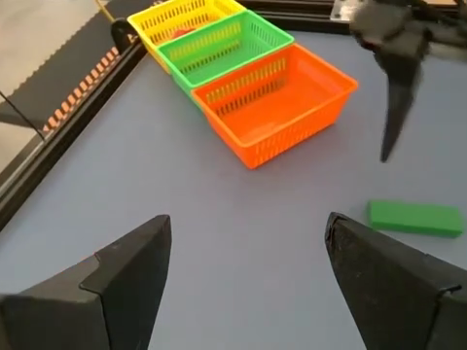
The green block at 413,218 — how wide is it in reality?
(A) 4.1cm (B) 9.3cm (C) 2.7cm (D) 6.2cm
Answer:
(C) 2.7cm
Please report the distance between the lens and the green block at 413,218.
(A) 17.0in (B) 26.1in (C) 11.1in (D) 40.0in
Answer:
(C) 11.1in
